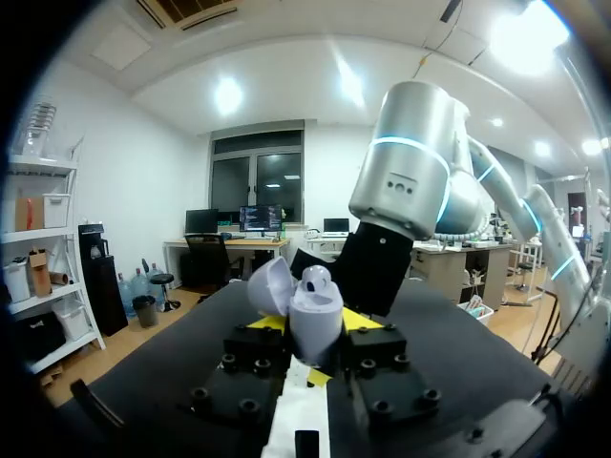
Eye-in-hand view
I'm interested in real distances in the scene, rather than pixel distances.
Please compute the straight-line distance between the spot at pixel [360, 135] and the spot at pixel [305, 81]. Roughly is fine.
roughly 132 cm

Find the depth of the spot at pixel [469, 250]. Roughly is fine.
roughly 124 cm

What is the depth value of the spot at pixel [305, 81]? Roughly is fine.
roughly 177 cm

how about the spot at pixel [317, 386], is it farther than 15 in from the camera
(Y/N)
N

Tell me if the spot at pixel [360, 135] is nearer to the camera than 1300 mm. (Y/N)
N

